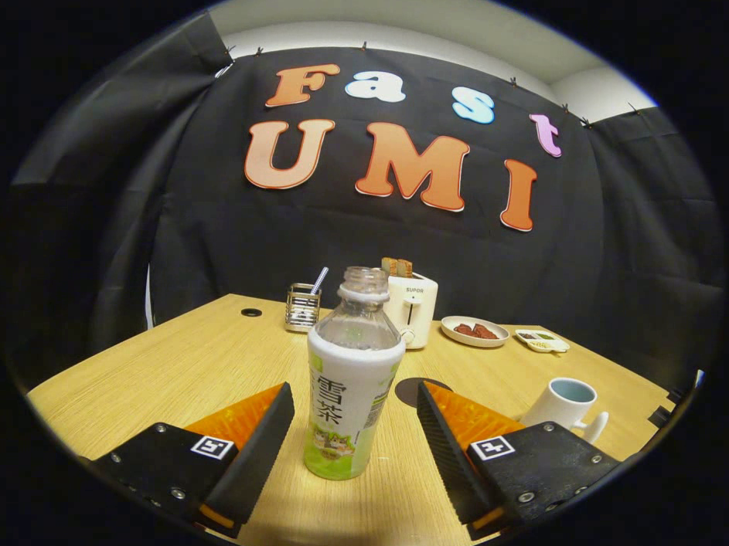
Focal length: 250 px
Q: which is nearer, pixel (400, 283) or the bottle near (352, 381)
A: The bottle near (352, 381)
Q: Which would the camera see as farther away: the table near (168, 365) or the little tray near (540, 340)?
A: The little tray
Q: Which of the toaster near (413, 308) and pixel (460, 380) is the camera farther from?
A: The toaster near (413, 308)
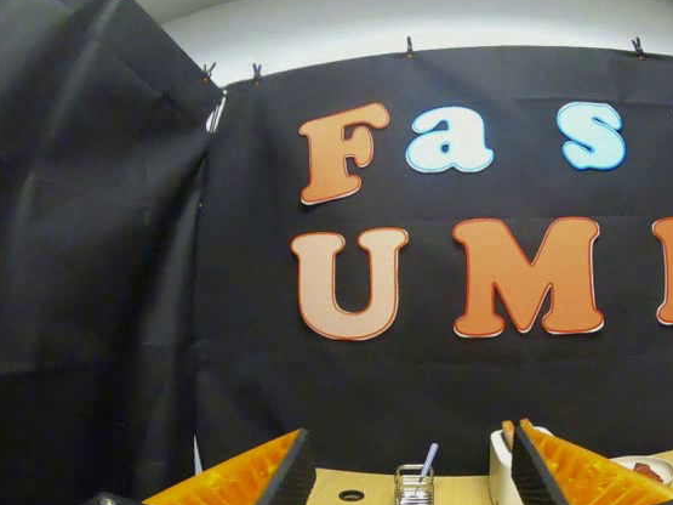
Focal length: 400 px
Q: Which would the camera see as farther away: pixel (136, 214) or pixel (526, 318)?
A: Pixel (136, 214)
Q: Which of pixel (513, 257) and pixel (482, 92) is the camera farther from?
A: Pixel (482, 92)
